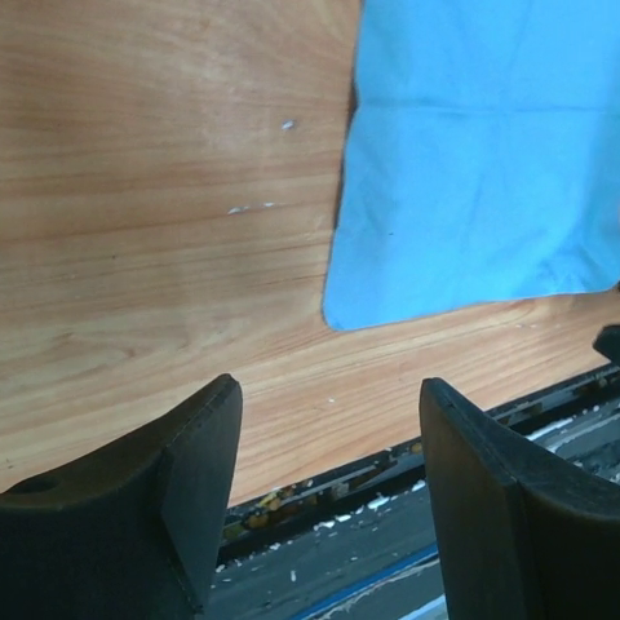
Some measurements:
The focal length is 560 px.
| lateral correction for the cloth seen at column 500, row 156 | Right. |
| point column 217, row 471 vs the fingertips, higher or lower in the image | Lower. |
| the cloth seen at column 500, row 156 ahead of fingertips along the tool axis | 3.1 inches. |
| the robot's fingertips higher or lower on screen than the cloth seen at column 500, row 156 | Lower. |
